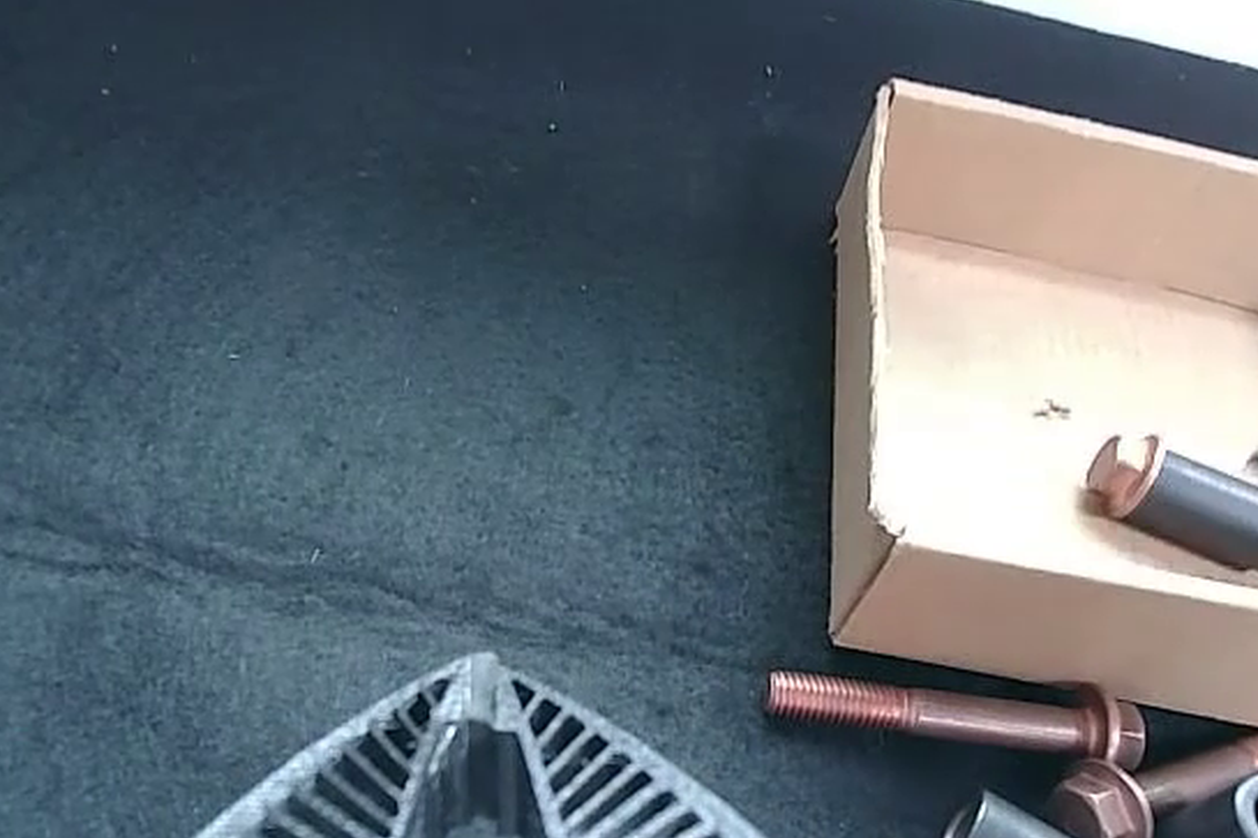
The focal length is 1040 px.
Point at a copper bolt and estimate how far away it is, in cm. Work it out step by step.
Location: (1104, 728)
Endpoints: (769, 675), (1143, 732)
Size in pixels = √((1143 − 769)² + (732 − 675)²) = 378 px
True size ≈ 7.3 cm
Distance from the camera = focal length × true size / size in pixels = 1040 × 7.3 / 378 = 20.1 cm
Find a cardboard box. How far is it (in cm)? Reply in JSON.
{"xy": [1058, 282], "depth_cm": 30.5}
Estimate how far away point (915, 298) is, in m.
0.29
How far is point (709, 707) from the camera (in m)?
0.21
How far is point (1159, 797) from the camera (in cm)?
19.9
